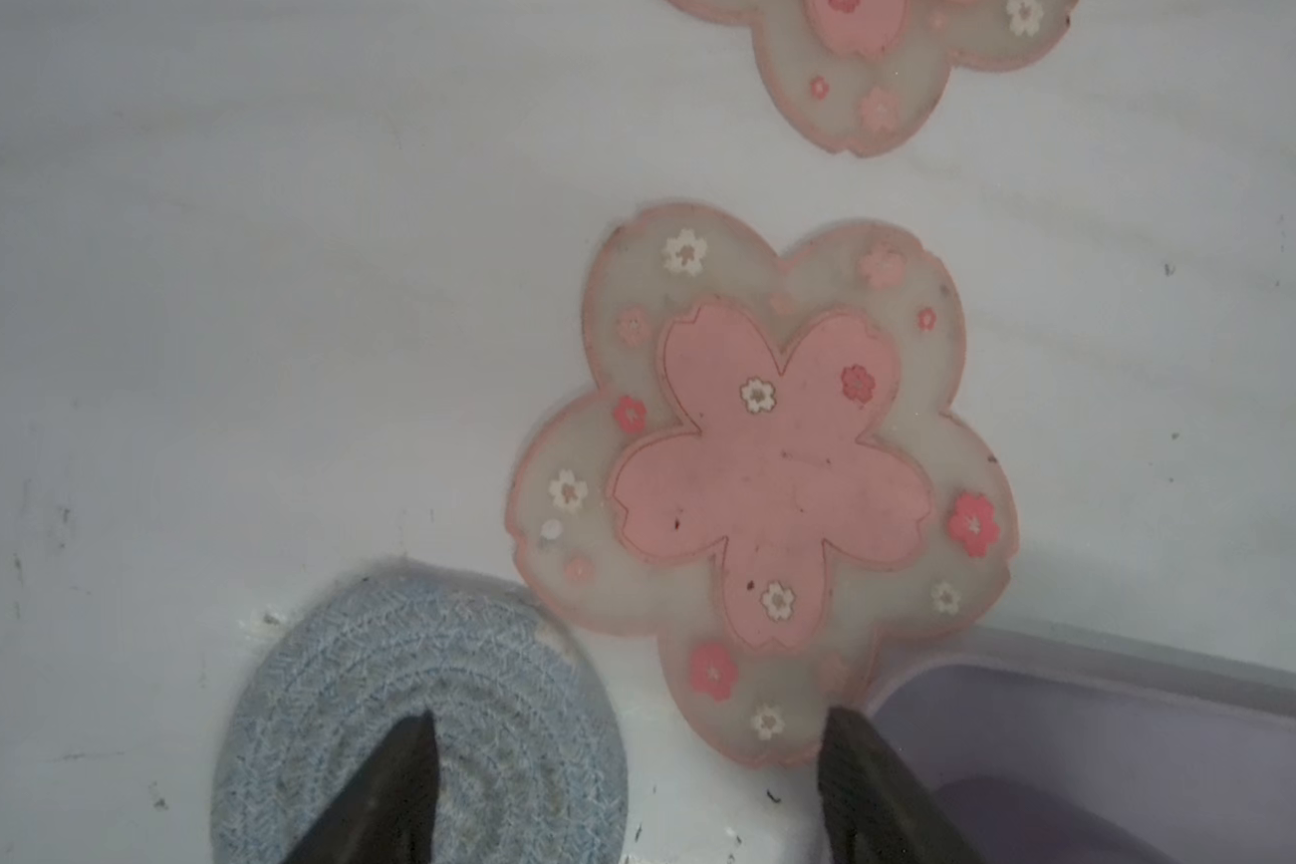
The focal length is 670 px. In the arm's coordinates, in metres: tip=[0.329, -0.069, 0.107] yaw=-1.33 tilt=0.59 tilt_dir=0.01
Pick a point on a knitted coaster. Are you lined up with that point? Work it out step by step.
Knitted coaster: pixel (520, 768)
Going straight down, the gripper lands at: (583, 602)
Gap right in the image ~ -0.016 m
Gap up in the image ~ -0.041 m
Image right, in the arm's axes = (cos(yaw), sin(yaw)) = (cos(-1.33), sin(-1.33)) = (0.238, -0.971)
Image up, in the arm's axes = (-sin(yaw), cos(yaw)) = (0.971, 0.238)
Move = gap right * image right + gap up * image up = -0.016 * (0.238, -0.971) + (-0.041) * (0.971, 0.238) = (-0.044, 0.006) m
New position = tip + move = (0.329, -0.069) + (-0.044, 0.006) = (0.285, -0.063) m
Length of the move = sqrt((-0.044)**2 + 0.006**2) = 0.044 m
Lined up (within 0.02 m)? 0.044 >= 0.02, so no
